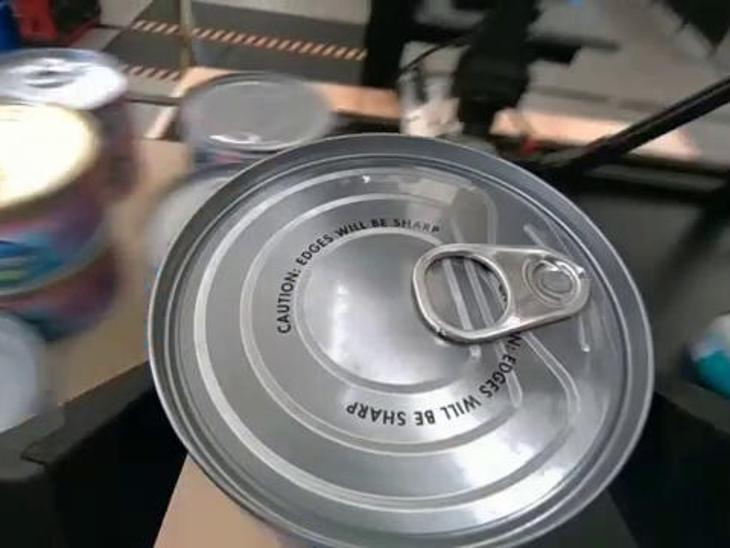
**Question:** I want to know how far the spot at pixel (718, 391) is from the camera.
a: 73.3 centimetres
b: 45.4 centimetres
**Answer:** b

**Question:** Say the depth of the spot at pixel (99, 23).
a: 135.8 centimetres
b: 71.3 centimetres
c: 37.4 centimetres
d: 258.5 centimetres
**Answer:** d

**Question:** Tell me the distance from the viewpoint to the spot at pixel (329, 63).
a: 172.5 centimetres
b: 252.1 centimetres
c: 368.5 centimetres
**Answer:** b

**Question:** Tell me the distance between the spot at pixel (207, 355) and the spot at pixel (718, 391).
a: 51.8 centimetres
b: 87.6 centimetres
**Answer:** a

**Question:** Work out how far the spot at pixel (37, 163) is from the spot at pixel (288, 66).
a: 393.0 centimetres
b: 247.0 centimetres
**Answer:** b

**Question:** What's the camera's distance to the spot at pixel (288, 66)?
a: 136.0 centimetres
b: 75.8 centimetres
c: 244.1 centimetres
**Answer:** c

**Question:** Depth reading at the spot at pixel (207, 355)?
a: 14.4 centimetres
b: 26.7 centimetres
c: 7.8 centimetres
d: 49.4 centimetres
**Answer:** c

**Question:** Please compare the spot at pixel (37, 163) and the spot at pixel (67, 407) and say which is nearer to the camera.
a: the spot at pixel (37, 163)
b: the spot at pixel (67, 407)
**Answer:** b

